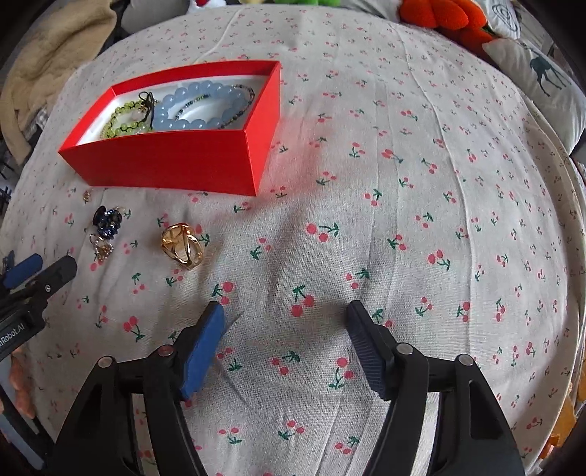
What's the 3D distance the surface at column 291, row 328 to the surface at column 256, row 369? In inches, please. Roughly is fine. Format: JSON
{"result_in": 1}

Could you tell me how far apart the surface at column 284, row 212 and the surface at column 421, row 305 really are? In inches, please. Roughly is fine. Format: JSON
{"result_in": 4}

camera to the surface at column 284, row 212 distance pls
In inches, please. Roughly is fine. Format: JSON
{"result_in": 5}

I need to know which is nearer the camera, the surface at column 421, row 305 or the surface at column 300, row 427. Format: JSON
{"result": "surface at column 300, row 427"}

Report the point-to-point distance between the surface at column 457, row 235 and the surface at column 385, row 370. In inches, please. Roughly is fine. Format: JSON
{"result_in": 5}

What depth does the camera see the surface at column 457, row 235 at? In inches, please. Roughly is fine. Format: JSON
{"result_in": 5}

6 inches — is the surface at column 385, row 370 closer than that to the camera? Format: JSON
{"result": true}

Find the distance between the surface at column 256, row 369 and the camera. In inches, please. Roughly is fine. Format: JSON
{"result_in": 4}

